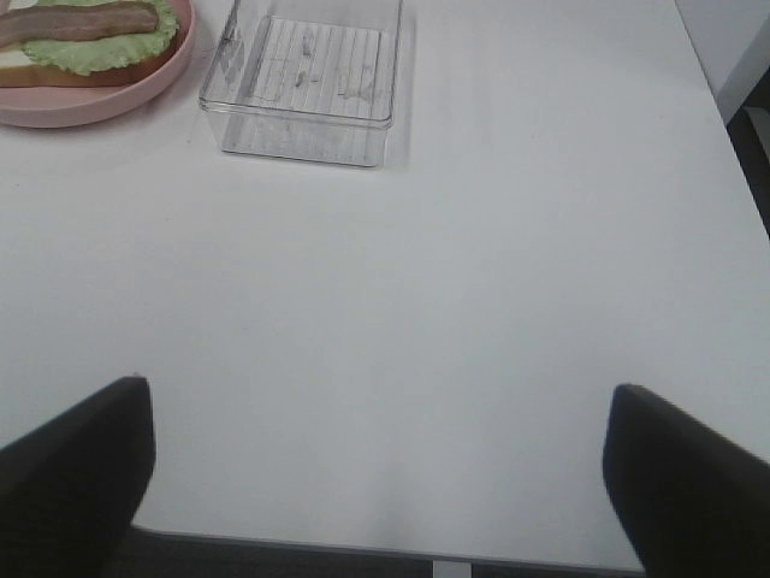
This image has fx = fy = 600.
The lateral shift required before the jaws line up with the lettuce is 0.212 m to the left.
For the jaws to point directly at the lettuce, the camera frame direction is up.
Measured from the camera, the lettuce is 0.449 m away.
